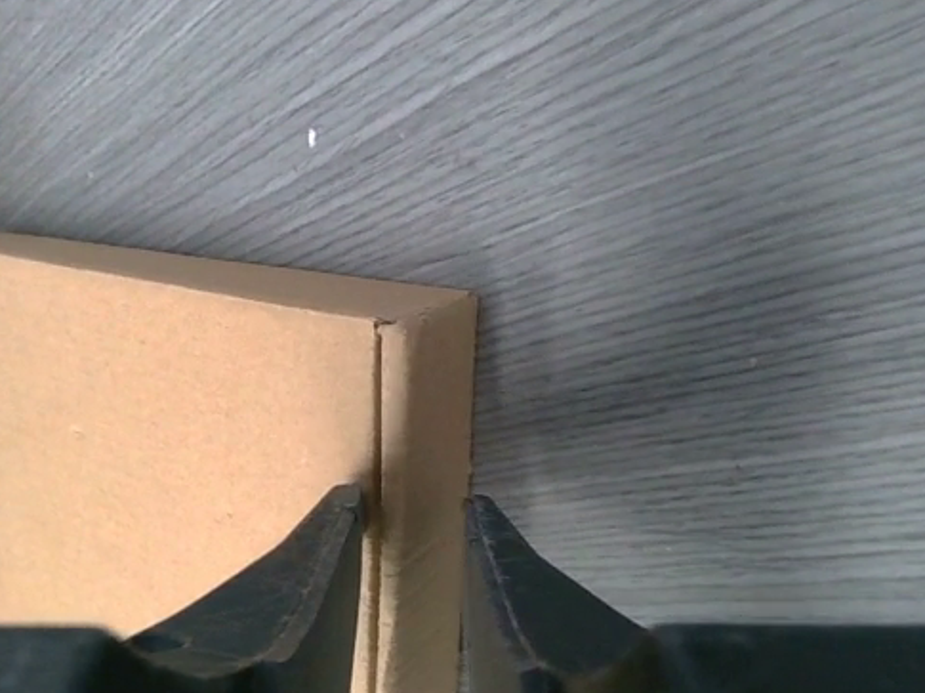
[request] How far are you from the box at pixel (140, 415)? Measure from the fingertips. In metres, please. No need to be exact. Reply in plain English.
[reply] Straight-line range from the fingertips to the box at pixel (140, 415): 0.08m.
